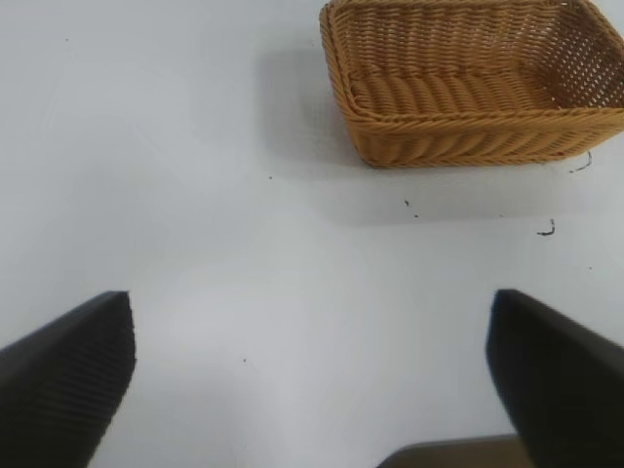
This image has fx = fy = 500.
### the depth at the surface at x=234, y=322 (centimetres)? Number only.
32.0

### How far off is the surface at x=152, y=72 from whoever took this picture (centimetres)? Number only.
45.5

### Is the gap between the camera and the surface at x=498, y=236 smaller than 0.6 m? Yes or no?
yes

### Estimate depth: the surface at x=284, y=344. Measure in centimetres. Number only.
31.3

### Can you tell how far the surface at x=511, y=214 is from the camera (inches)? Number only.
15.1

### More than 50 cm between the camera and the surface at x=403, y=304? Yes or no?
no

